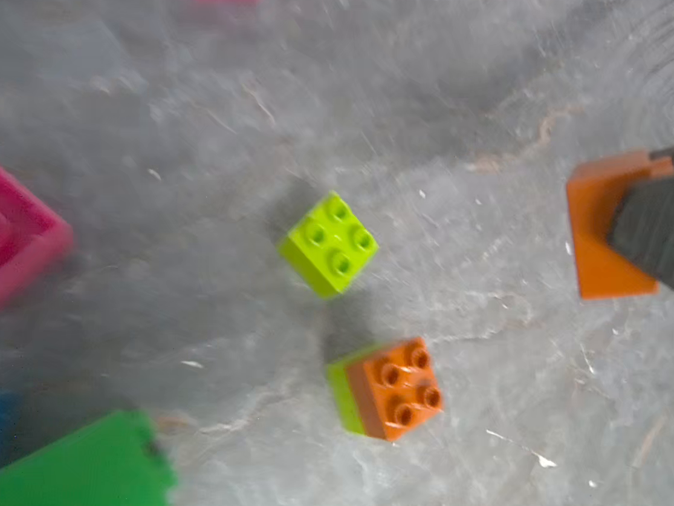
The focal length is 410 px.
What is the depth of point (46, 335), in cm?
13.7
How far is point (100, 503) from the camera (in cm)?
11.5
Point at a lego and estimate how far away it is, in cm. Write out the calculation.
Pixel: (328, 246)
Edges: (303, 218), (355, 276)
Apparent size = sqrt((355 - 303)**2 + (276 - 218)**2) = 78 px
Actual size ~ 3.2 cm
Distance = focal length * actual size / apparent size = 410 * 3.2 / 78 = 16.8 cm
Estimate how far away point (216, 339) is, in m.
0.166
